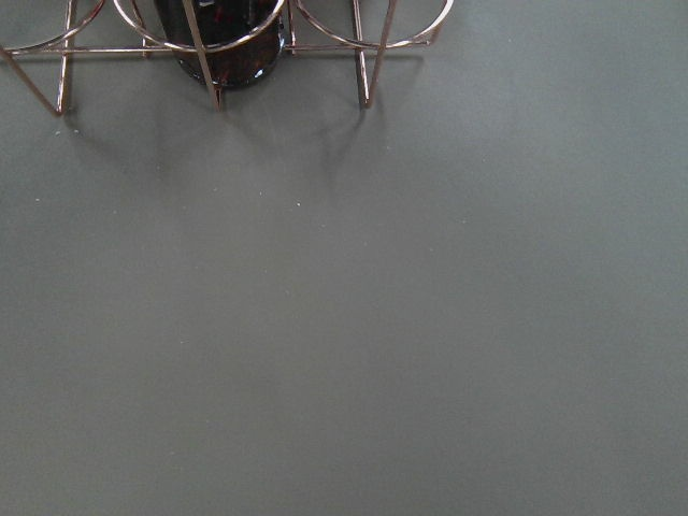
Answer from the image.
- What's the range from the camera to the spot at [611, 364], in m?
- It's 0.279 meters away.
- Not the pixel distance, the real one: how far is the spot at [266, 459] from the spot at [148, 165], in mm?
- Roughly 175 millimeters.
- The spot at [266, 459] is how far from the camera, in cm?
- It's 25.2 centimeters away.
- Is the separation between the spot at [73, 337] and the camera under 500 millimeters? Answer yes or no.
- Yes
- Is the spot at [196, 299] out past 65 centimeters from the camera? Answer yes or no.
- No
